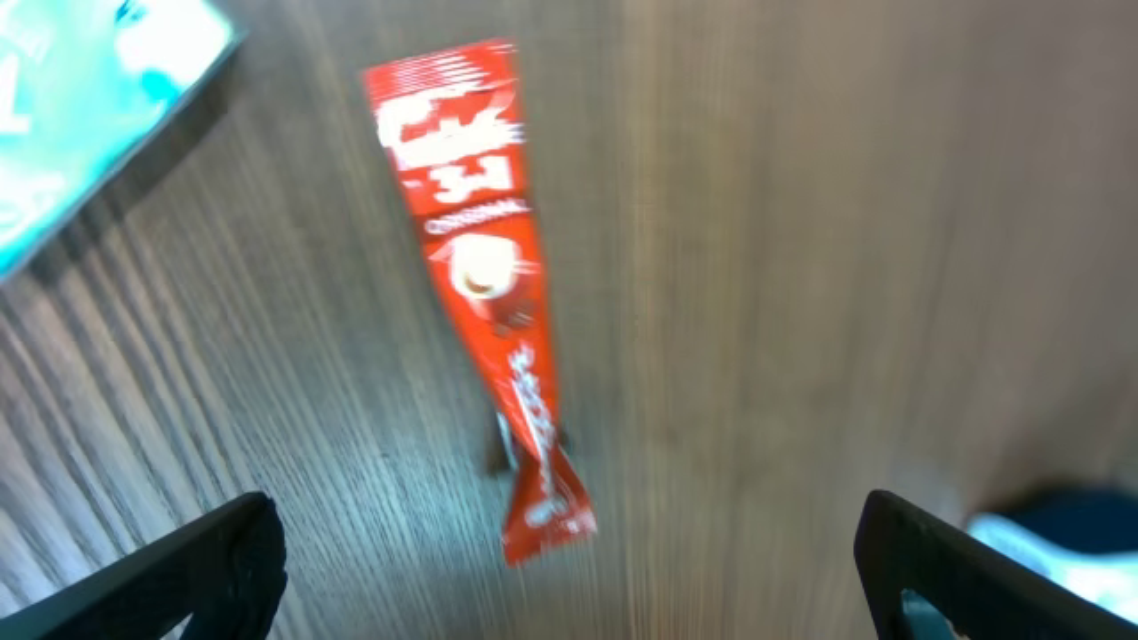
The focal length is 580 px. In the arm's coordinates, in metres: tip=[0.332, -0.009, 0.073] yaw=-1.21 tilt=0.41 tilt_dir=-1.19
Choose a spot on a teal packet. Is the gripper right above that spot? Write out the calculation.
Teal packet: at (89, 107)
Going straight down, the gripper lands at: (449, 319)
Offset right in the picture ~ -0.062 m
Offset up in the picture ~ 0.061 m
Picture right, in the arm's axes = (cos(yaw), sin(yaw)) = (cos(-1.21), sin(-1.21)) = (0.353, -0.936)
Picture up, in the arm's axes = (-sin(yaw), cos(yaw)) = (0.936, 0.353)
Move = offset right * picture right + offset up * picture up = -0.062 * (0.353, -0.936) + 0.061 * (0.936, 0.353) = (0.035, 0.080) m
New position = tip + move = (0.332, -0.009) + (0.035, 0.080) = (0.367, 0.071) m
Length of the move = sqrt(0.035**2 + 0.080**2) = 0.087 m
Lined up (within 0.02 m)? 0.087 >= 0.02, so no
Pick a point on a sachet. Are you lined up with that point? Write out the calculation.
Sachet: at (489, 267)
Going straight down, the gripper lands at: (449, 319)
Offset right in the picture ~ 0.013 m
Offset up in the picture ~ 0.014 m
Picture right, in the arm's axes = (cos(yaw), sin(yaw)) = (cos(-1.21), sin(-1.21)) = (0.353, -0.936)
Picture up, in the arm's axes = (-sin(yaw), cos(yaw)) = (0.936, 0.353)
Move = offset right * picture right + offset up * picture up = 0.013 * (0.353, -0.936) + 0.014 * (0.936, 0.353) = (0.018, -0.007) m
New position = tip + move = (0.332, -0.009) + (0.018, -0.007) = (0.350, -0.016) m
Length of the move = sqrt(0.018**2 + (-0.007)**2) = 0.019 m
Lined up (within 0.02 m)? 0.019 < 0.02, so yes
